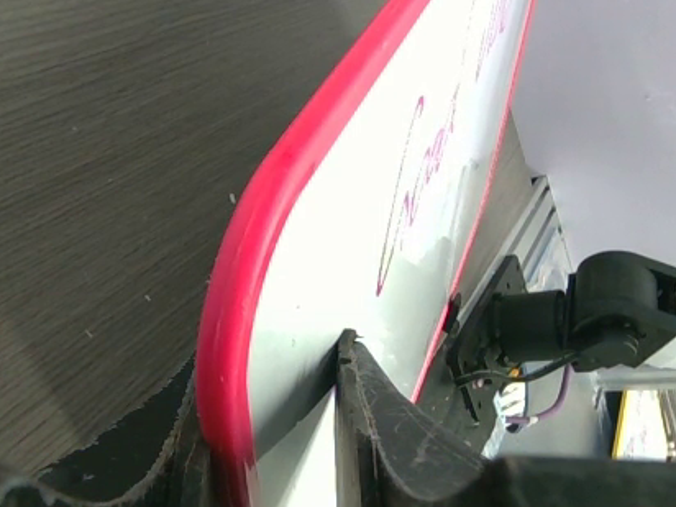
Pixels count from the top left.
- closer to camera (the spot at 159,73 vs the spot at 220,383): the spot at 220,383
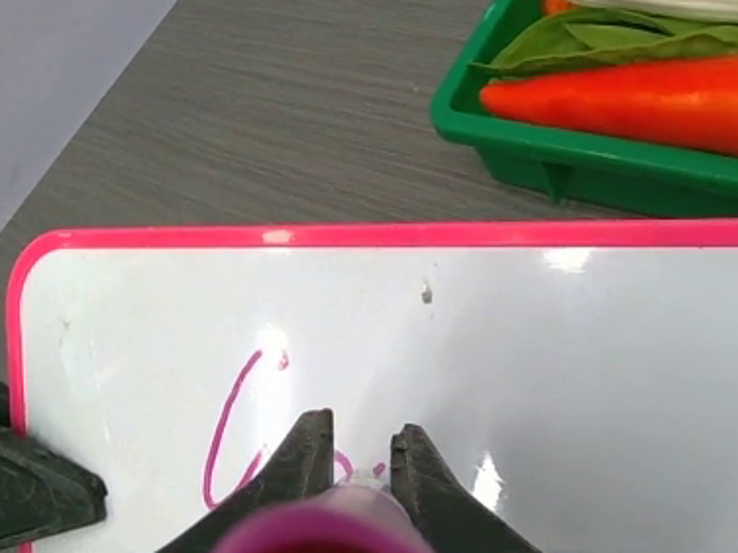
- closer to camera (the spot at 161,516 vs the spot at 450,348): the spot at 450,348
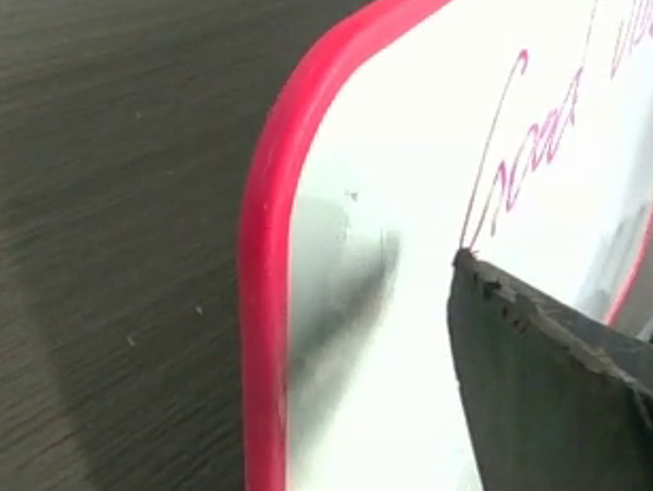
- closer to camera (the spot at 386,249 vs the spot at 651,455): the spot at 651,455
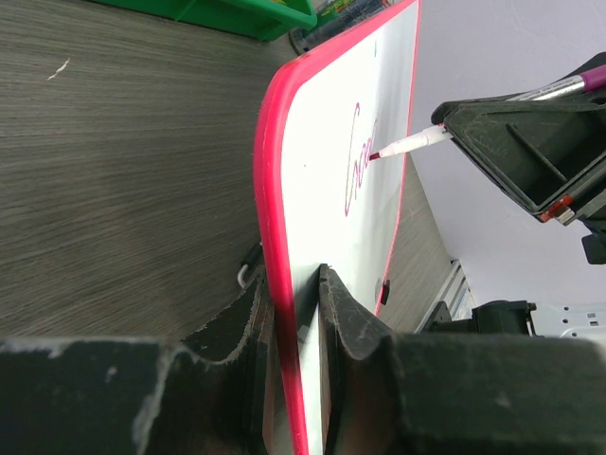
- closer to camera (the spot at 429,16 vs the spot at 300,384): the spot at 300,384
